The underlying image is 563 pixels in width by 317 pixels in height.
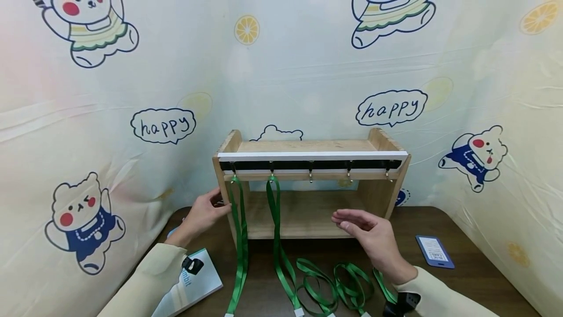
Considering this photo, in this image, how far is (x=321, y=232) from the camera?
1.839ft

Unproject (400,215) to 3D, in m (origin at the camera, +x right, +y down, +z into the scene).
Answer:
(0.445, 0.255, 0.830)

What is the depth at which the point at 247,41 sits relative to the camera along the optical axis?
48.8 centimetres

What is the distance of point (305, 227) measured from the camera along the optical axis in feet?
1.88

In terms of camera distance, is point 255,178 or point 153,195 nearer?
point 255,178

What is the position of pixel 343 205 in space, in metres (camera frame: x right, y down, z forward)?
(0.175, 0.170, 0.668)

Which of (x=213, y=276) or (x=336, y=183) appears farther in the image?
(x=336, y=183)

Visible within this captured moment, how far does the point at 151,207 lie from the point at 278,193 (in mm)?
502

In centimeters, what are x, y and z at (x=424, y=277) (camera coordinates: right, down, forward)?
(21.8, 21.4, 33.4)

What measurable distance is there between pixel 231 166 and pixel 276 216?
164mm

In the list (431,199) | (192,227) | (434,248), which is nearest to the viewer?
(192,227)

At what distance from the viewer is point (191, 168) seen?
0.71 m

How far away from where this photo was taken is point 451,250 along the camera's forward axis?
0.62 m

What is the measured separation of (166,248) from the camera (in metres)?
0.38

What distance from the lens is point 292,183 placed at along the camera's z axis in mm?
742

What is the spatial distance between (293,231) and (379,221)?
0.26 m

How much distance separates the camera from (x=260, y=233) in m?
0.56

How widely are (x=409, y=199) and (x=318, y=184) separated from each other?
36.2 cm

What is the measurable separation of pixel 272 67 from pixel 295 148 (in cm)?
23.1

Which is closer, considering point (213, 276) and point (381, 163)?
point (381, 163)

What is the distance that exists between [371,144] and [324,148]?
0.439ft

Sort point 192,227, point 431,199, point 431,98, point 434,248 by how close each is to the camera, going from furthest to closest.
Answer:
point 431,199 → point 434,248 → point 431,98 → point 192,227

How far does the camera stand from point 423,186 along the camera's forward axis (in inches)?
29.45
